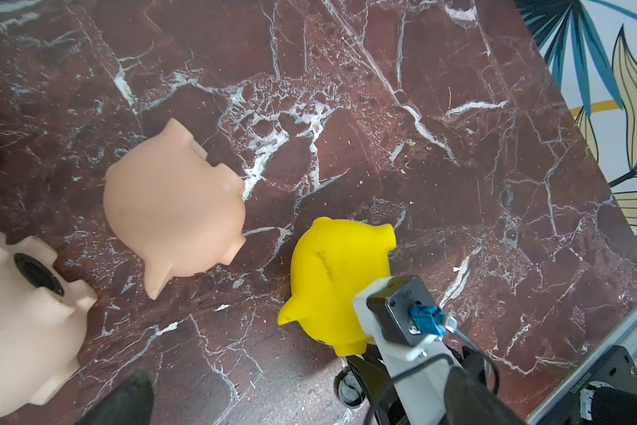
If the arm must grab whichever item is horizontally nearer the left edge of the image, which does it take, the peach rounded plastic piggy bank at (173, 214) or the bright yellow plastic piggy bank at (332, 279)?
the peach rounded plastic piggy bank
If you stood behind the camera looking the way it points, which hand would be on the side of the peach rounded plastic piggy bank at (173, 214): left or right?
left
